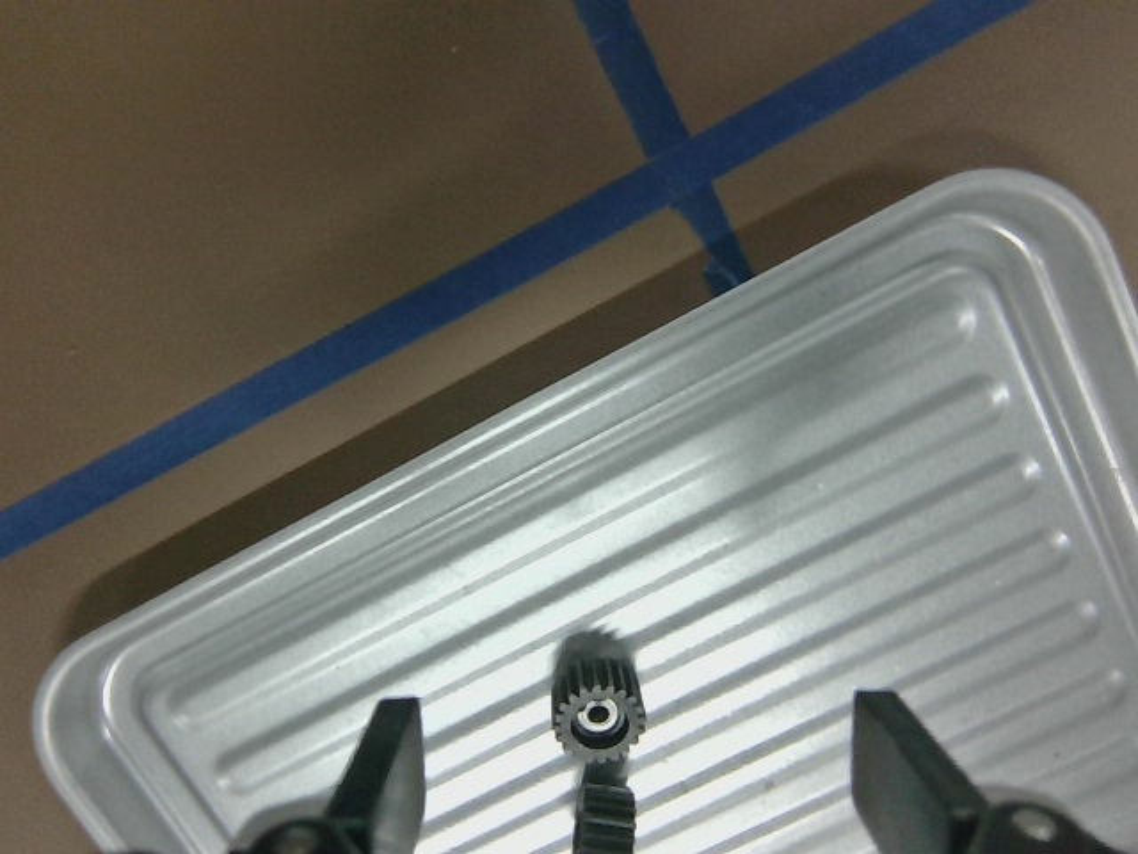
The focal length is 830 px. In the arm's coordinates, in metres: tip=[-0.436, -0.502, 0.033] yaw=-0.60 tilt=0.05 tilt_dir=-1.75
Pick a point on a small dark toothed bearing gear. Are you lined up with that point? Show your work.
Small dark toothed bearing gear: at (598, 707)
Going straight down, the gripper lands at: (619, 644)
Gap right in the image: about -0.006 m
Gap up in the image: about -0.013 m
Image right, in the arm's axes = (cos(yaw), sin(yaw)) = (cos(-0.60), sin(-0.60)) = (0.825, -0.565)
Image up, in the arm's axes = (-sin(yaw), cos(yaw)) = (0.565, 0.825)
Move = gap right * image right + gap up * image up = -0.006 * (0.825, -0.565) + (-0.013) * (0.565, 0.825) = (-0.012, -0.007) m
Goal = tip + move = (-0.436, -0.502) + (-0.012, -0.007) = (-0.448, -0.509) m
Length of the move = sqrt((-0.012)^2 + (-0.007)^2) = 0.014 m
Lined up (within 0.02 m)? 0.014 < 0.02, so yes
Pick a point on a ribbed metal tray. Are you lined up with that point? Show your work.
Ribbed metal tray: at (850, 479)
Going straight down, the gripper lands at: (619, 644)
Gap right in the image: about 0.053 m
Gap up in the image: about 0.040 m
Image right, in the arm's axes = (cos(yaw), sin(yaw)) = (cos(-0.60), sin(-0.60)) = (0.825, -0.565)
Image up, in the arm's axes = (-sin(yaw), cos(yaw)) = (0.565, 0.825)
Move = gap right * image right + gap up * image up = 0.053 * (0.825, -0.565) + 0.040 * (0.565, 0.825) = (0.066, 0.003) m
Goal = tip + move = (-0.436, -0.502) + (0.066, 0.003) = (-0.370, -0.499) m
Length of the move = sqrt(0.066^2 + 0.003^2) = 0.066 m
Lined up (within 0.02 m)? 0.066 >= 0.02, so no
